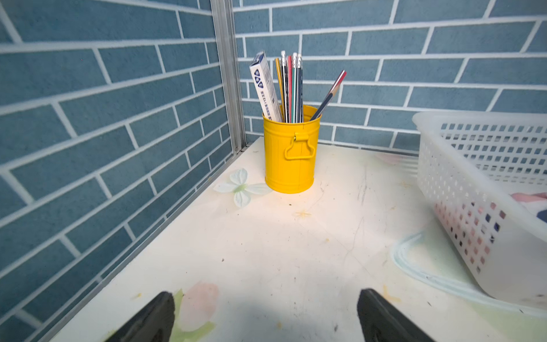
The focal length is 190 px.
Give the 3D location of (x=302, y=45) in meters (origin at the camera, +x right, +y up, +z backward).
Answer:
(0.060, 0.242, -0.407)

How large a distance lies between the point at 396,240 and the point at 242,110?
439 mm

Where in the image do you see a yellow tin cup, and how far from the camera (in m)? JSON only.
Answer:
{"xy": [291, 154], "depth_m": 0.301}

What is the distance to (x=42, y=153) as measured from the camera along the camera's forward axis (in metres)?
0.193

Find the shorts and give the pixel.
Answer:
[531,197]

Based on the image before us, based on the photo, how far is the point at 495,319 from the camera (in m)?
0.181

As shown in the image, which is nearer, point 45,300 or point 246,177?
point 45,300

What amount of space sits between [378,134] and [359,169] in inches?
4.34

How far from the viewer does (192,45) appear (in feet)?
1.203

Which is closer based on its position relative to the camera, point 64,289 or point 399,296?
point 399,296

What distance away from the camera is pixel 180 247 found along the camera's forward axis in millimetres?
253

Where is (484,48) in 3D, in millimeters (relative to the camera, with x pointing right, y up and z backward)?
(333, 181, -319)

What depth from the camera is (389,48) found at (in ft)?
1.182

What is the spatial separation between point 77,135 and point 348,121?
1.518ft

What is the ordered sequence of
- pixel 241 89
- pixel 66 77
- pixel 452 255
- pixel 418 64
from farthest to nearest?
pixel 241 89
pixel 418 64
pixel 452 255
pixel 66 77

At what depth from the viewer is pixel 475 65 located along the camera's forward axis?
0.332m

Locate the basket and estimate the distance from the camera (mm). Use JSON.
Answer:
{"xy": [475, 183], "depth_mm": 180}

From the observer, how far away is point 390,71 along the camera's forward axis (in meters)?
0.376

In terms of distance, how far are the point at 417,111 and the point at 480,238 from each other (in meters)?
0.277

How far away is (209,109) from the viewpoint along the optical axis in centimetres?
43.7
